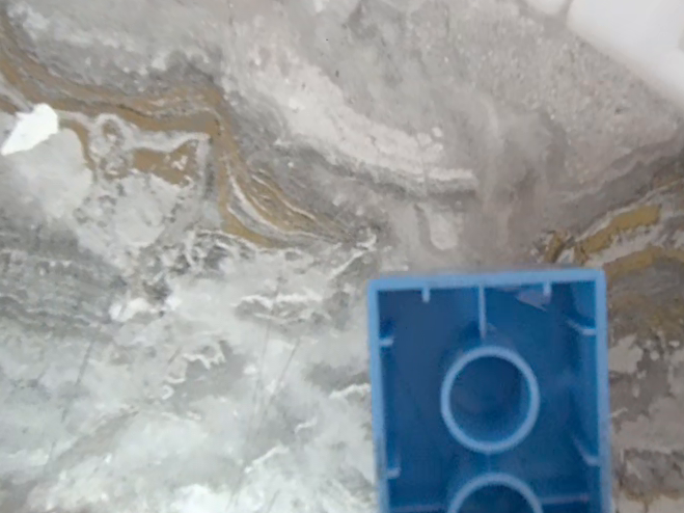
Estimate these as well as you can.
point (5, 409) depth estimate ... 153 mm
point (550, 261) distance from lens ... 128 mm
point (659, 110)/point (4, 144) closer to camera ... point (659, 110)
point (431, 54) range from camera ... 131 mm
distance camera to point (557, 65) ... 126 mm
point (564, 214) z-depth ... 127 mm
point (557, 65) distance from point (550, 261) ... 35 mm
